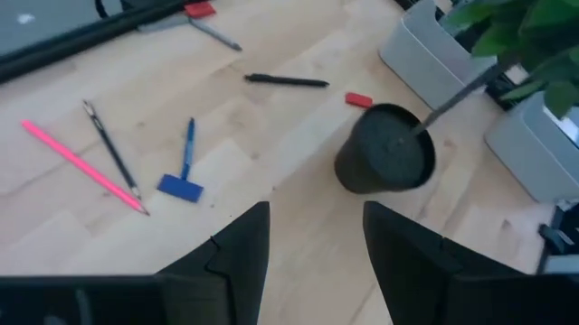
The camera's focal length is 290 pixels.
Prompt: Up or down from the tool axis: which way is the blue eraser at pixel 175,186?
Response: down

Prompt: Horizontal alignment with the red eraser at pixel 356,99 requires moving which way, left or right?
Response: right

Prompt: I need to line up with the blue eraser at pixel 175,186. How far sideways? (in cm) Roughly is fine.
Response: 15 cm left

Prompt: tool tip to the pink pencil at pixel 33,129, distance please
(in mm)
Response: about 373 mm

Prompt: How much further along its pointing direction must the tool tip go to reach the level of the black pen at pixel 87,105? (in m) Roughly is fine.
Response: about 0.26 m

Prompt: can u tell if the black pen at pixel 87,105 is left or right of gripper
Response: left

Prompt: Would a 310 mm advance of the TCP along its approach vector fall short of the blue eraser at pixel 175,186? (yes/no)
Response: no

